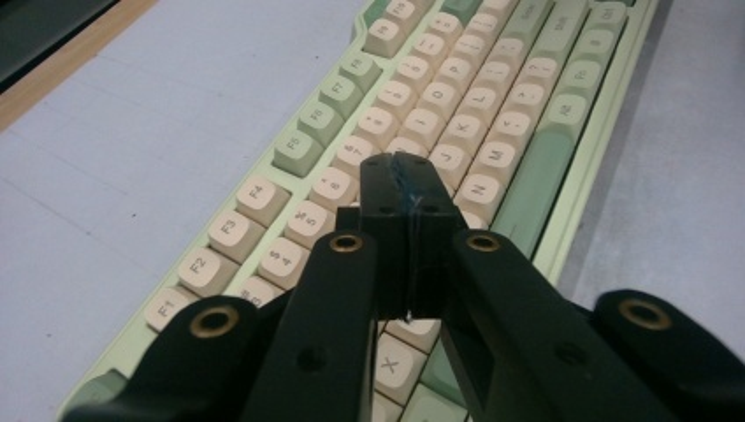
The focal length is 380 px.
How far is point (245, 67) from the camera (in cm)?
27.6
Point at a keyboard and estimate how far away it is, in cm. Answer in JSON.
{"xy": [477, 83], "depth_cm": 18.5}
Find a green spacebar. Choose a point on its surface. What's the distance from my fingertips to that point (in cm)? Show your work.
Where the fingertips would meet: at (389, 194), depth ≈ 10.8 cm
Green spacebar: at (536, 181), depth ≈ 15.3 cm
Ahead = object depth - fingertip depth = 15.3 - 10.8 = 4.5 cm
Right of the fingertips ≈ 6.1 cm
Down from the fingertips ≈ -0.7 cm
Distance = sqrt(ahead^2 + right^2 + down^2) = sqrt(4.5^2 + 6.1^2 + (-0.7)^2) = 7.6 cm
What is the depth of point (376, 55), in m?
0.209
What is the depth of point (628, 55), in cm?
18.7
